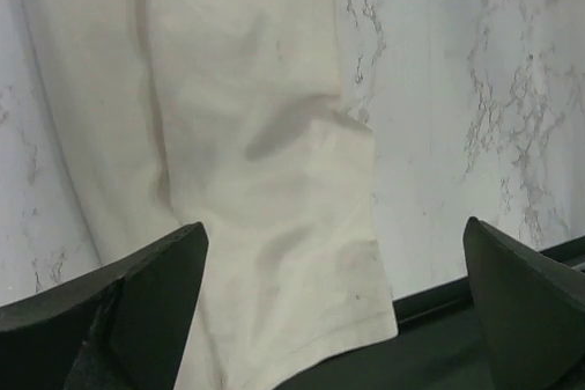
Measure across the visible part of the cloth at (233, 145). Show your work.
Real size ≈ 20.8 cm
Endpoints: (70, 176), (357, 123)
Apparent size = √((357 - 70)² + (176 - 123)²) = 292 px
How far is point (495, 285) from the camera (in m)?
0.119
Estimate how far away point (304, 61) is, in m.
0.340
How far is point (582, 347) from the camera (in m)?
0.077
